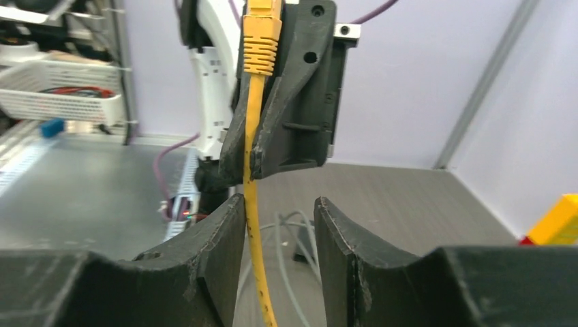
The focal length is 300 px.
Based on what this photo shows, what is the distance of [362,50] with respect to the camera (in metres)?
0.783

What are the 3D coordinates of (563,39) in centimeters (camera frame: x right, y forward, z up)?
(65.5, 69.0, 30.2)

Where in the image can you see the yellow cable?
(252, 191)

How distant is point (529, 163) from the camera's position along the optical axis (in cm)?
74.7

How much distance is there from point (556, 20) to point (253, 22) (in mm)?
923

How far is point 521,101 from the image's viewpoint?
30.61 inches

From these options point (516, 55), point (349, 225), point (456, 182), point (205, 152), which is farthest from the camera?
point (456, 182)

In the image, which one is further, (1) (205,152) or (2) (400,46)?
(2) (400,46)

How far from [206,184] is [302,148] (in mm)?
416

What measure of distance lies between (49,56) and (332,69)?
4.032 ft

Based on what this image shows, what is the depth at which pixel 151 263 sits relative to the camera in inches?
2.49

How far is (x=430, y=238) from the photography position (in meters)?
0.685

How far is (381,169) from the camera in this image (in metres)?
0.917

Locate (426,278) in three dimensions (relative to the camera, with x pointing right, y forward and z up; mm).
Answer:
(19, 40, -15)

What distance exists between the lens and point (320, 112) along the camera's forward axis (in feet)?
0.592

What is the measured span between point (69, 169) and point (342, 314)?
804mm

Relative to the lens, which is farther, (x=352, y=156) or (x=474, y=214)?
(x=352, y=156)

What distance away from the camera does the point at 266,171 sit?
0.133 metres
